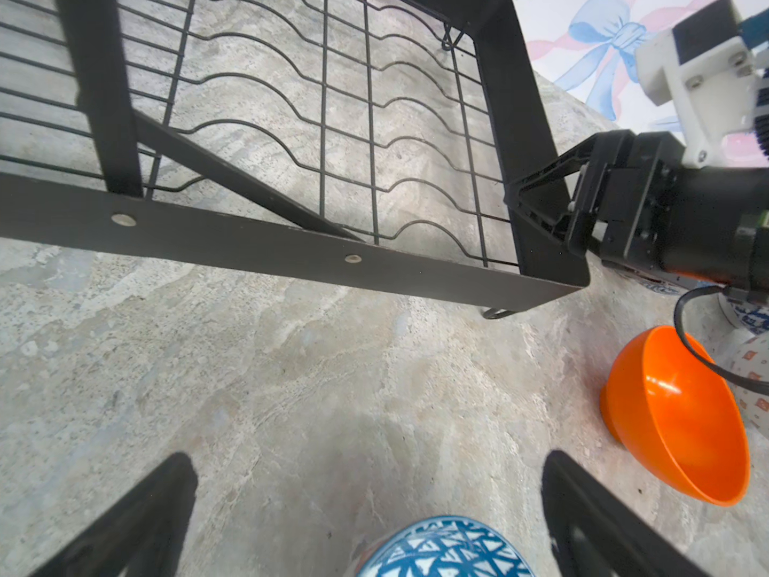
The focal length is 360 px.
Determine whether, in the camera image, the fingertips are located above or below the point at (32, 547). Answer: The fingertips appear above the point at (32, 547) in the camera image.
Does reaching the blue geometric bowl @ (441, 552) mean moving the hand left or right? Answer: I'm going with right.
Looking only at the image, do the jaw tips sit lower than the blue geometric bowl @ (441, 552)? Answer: No.
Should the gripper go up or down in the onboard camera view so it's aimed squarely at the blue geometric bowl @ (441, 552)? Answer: Shift down.
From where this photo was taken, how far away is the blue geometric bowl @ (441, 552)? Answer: Estimated at 153 millimetres.
